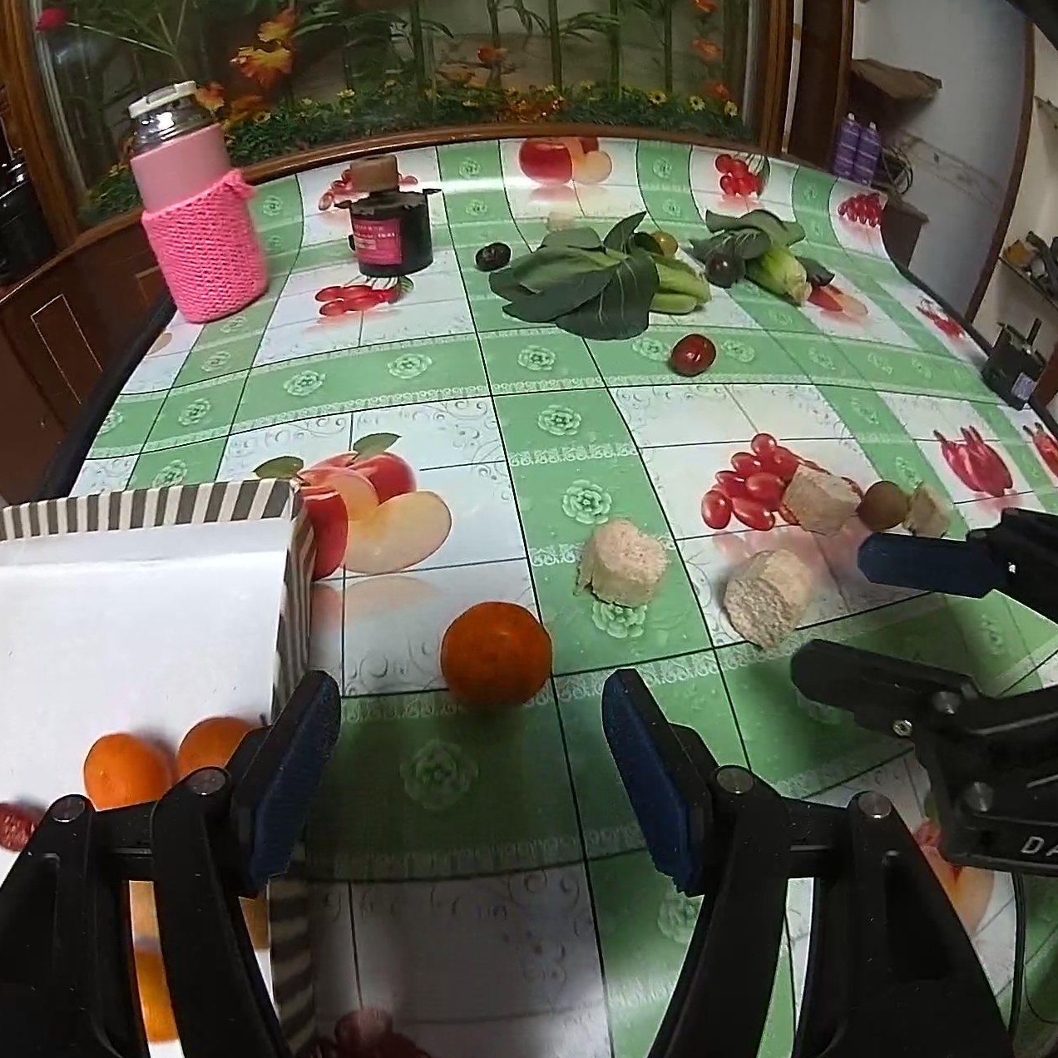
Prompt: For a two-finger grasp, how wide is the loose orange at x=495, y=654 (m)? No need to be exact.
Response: 0.03

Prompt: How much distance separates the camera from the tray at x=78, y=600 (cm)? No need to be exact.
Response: 17

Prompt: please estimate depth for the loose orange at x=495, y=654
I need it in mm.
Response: 139

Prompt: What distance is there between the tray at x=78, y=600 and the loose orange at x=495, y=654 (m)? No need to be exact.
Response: 0.18

